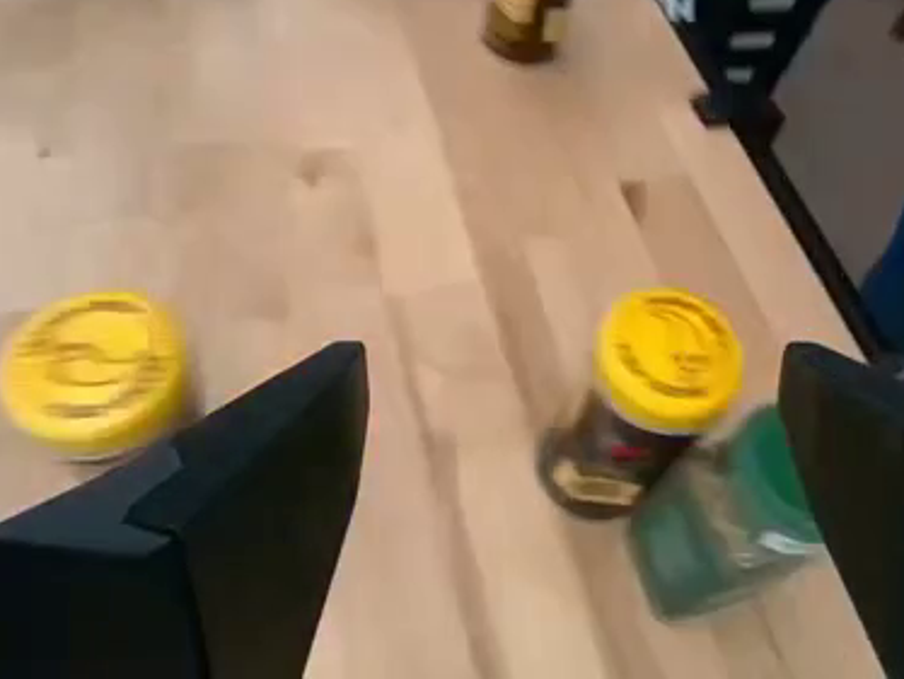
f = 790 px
Going sideways, which direction moves the gripper away from the yellow-lidded jar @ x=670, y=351: right or left?
left
Should the gripper move to the right or to the left in order to pull away from the yellow lid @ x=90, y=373?
right
